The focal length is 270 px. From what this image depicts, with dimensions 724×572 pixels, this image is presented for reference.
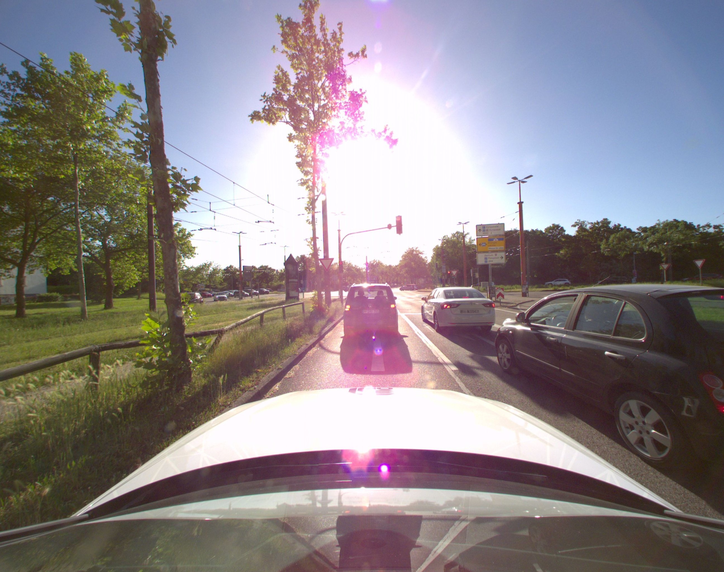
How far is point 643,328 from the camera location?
250 cm

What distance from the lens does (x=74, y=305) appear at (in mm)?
32380

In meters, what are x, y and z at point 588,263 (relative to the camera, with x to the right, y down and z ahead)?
(47.37, -4.49, 57.93)

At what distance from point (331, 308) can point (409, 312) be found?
175 inches

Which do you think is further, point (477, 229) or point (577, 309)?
point (477, 229)

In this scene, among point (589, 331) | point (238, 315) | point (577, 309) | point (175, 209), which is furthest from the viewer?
point (238, 315)

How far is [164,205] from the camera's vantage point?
3610 millimetres

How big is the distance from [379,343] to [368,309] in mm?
1221

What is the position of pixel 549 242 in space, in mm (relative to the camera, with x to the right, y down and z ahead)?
(39839, -9039, 59334)

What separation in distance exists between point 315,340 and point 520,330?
4.81 meters

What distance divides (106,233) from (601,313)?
37.5 meters

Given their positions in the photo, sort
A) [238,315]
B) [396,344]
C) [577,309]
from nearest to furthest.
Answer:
1. [577,309]
2. [396,344]
3. [238,315]

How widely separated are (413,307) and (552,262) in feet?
177

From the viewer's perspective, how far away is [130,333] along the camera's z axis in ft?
29.7

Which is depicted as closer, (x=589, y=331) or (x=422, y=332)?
(x=589, y=331)

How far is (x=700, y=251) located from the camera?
48722 mm

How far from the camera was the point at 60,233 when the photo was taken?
24233 mm

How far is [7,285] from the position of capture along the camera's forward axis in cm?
3577

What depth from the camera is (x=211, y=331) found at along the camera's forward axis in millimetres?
5276

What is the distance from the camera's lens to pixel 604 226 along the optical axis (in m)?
59.9

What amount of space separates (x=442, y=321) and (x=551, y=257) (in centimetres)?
6256

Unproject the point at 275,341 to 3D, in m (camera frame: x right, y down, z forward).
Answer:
(-2.25, 1.40, 6.68)

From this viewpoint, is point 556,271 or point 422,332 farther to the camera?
point 556,271
